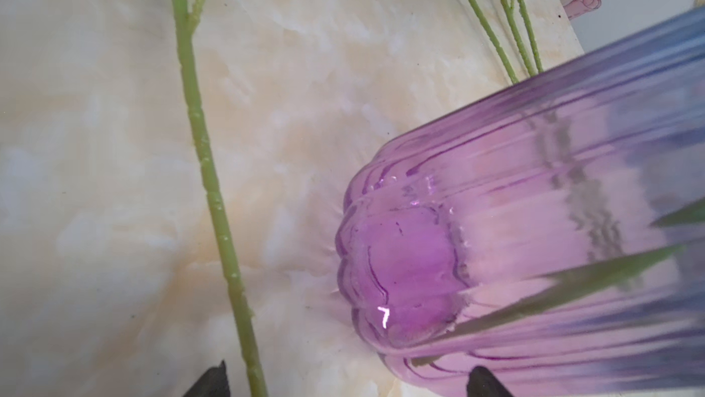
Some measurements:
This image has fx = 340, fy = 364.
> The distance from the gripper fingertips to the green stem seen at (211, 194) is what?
80 mm
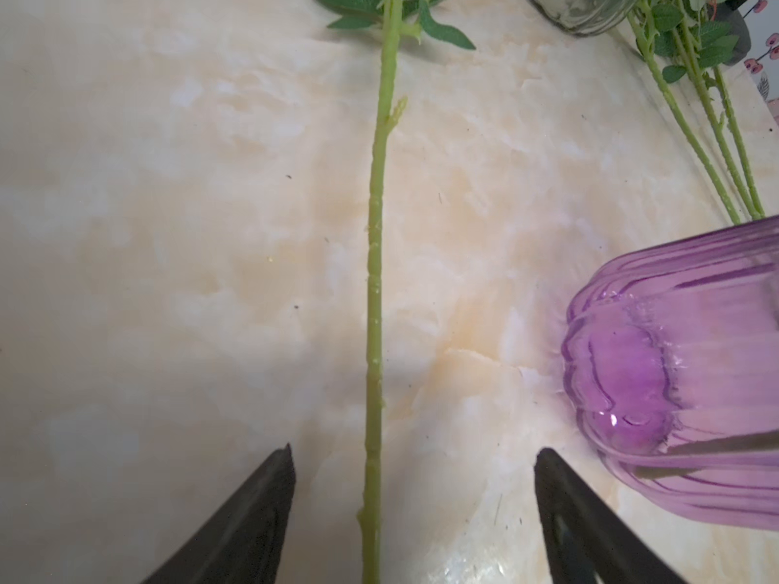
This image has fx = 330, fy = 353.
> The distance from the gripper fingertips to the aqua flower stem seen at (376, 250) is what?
75 mm
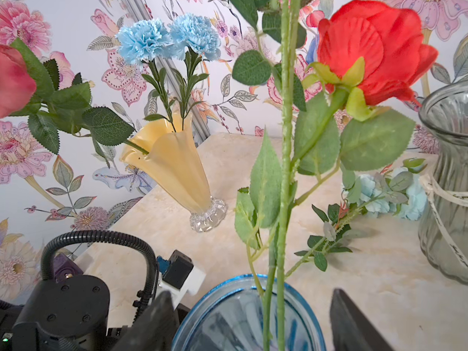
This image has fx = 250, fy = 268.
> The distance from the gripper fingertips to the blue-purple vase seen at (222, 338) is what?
111 mm
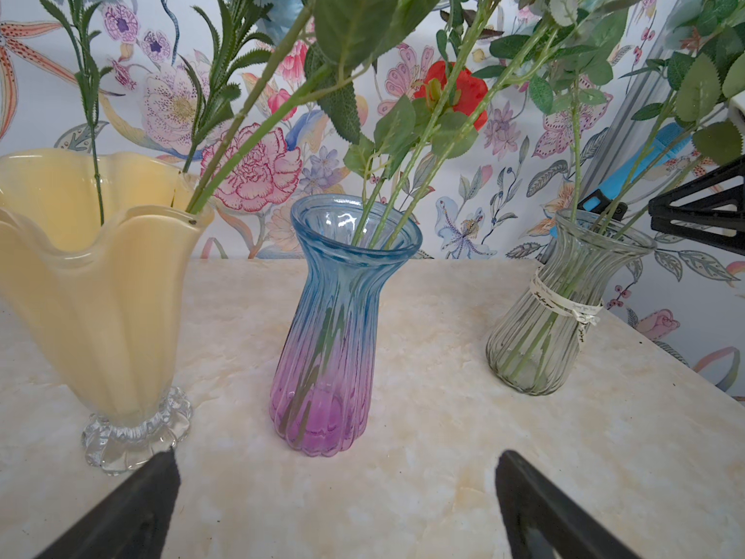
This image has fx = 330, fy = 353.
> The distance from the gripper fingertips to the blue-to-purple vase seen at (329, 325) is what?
165 mm
